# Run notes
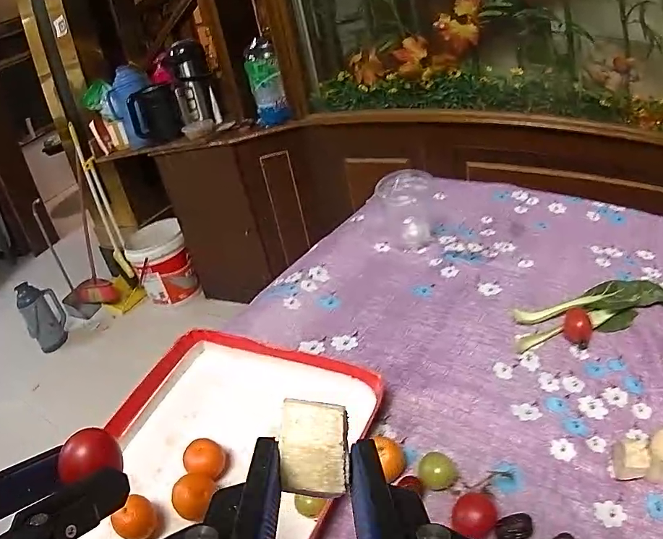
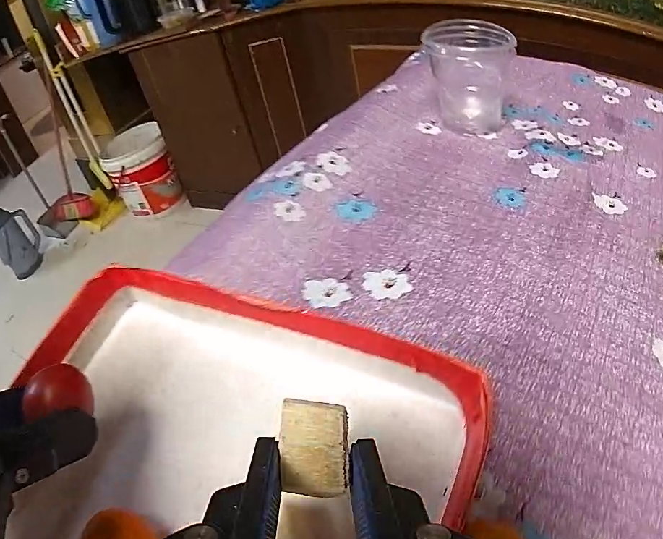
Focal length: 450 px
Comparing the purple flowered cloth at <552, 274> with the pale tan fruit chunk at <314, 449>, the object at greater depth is the purple flowered cloth.
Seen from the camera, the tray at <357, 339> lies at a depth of 7.1 inches.
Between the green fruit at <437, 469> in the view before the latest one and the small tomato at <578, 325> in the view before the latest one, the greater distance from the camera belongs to the small tomato.
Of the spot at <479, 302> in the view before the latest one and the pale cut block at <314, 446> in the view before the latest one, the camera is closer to the pale cut block at <314, 446> in the view before the latest one.
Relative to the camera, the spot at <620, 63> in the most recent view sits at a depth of 33.5 inches.
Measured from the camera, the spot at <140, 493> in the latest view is 6.3 inches away.
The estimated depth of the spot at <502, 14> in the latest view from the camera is 36.5 inches.
